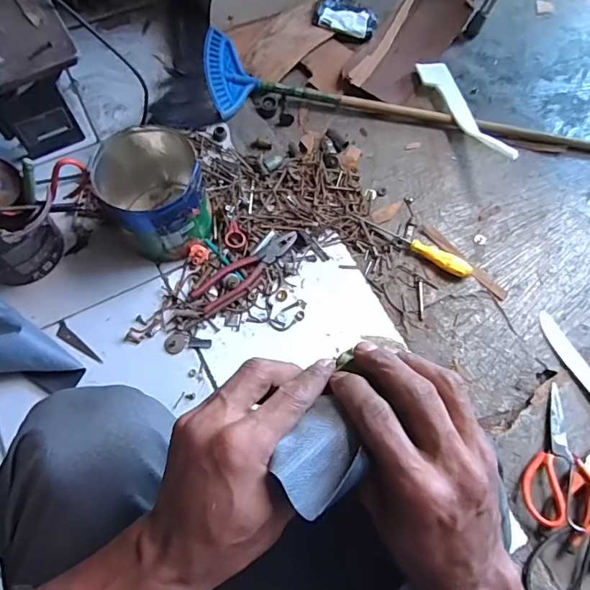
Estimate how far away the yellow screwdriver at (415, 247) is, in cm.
80.9
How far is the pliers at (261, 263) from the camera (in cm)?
75.9
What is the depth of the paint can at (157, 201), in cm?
72.4
